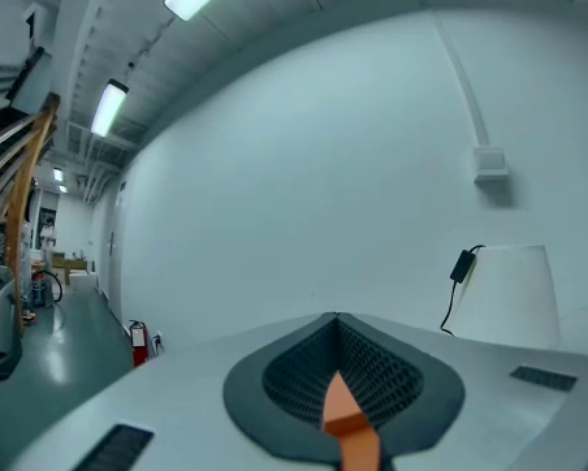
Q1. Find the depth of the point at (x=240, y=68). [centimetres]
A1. 110.0 cm

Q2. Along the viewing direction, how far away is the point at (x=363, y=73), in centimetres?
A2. 58.2 cm

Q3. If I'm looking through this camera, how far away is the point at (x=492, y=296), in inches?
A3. 8.4 in

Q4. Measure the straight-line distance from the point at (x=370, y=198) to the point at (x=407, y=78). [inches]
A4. 18.5 in

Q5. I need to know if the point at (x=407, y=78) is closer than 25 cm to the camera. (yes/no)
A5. no

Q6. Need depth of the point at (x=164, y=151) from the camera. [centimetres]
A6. 156.7 cm

